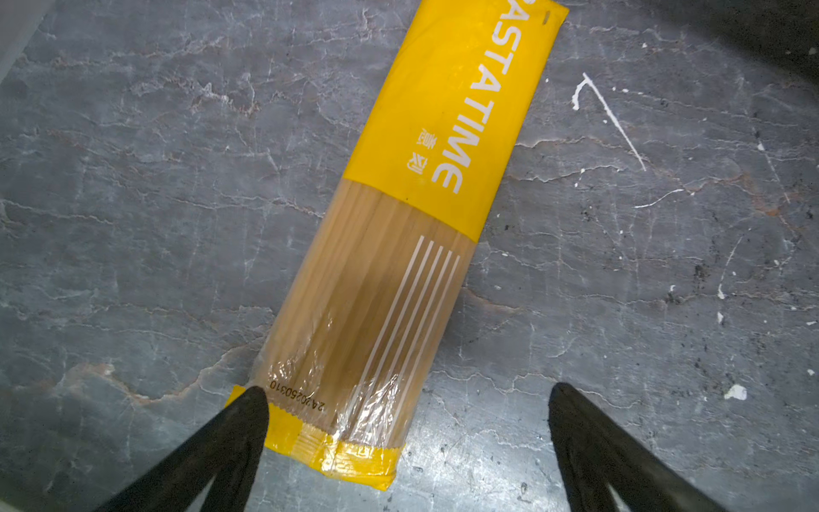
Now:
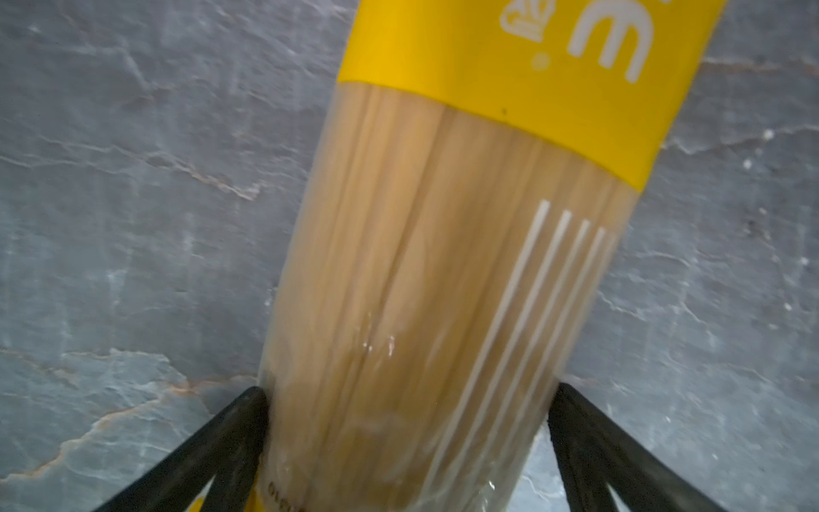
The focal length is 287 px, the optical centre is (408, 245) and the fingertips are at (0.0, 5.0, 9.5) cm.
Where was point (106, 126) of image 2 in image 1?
[254, 187]
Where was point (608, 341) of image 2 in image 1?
[523, 284]
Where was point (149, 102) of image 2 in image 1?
[277, 175]
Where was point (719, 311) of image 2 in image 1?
[582, 262]
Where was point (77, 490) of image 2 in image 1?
[204, 405]
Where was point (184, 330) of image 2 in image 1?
[283, 292]
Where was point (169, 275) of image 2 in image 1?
[277, 261]
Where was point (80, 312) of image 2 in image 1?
[225, 284]
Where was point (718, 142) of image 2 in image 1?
[558, 175]
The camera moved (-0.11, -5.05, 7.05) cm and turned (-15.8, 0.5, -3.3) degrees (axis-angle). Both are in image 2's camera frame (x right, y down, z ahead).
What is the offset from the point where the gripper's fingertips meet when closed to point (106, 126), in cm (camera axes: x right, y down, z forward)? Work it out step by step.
In image 1: (254, 187)
Lens distortion: small
Corrected for the turn = (254, 187) rotated by (15.8, -0.5, 3.3) degrees = (240, 86)
Parallax in x = 240 - 106 = 134 px
Pixels from centre = 240 - 408 = -168 px
Depth = (focal length × move right - pixels from centre × move ahead) / parallax = (287 × (-0.11) - (-168) × 7.05) / 134 = (-31.57 - (-1184.4)) / 134 = 1152.83 / 134 = 8.6 cm
Right of the camera ≈ -9.1 cm
Down from the camera ≈ -3.3 cm
Offset = (right, down, depth) - fingertips = (-9.1, -3.3, 8.6) - (0.0, 5.0, 9.5) = (-9.1, -8.3, -0.9) cm
Between the fingers? no
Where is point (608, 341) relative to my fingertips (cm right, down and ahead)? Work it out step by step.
In image 1: (523, 284)
Lens distortion: small
Corrected for the turn = (523, 284) rotated by (15.8, -0.5, 3.3) degrees = (520, 211)
Parallax in y = 211 - 341 = -130 px
Pixels from centre = 211 - 245 = -34 px
Depth = (focal length × move down - pixels from centre × move ahead) / parallax = (287 × (-5.05) - (-34) × 7.05) / (-130) = (-1449.35 - (-239.7)) / (-130) = -1209.65 / (-130) = 9.3 cm
Right of the camera ≈ 6.5 cm
Down from the camera ≈ 2.9 cm
Offset = (right, down, depth) - fingertips = (6.5, 2.9, 9.3) - (0.0, 5.0, 9.5) = (6.5, -2.1, -0.2) cm
Between the fingers? no
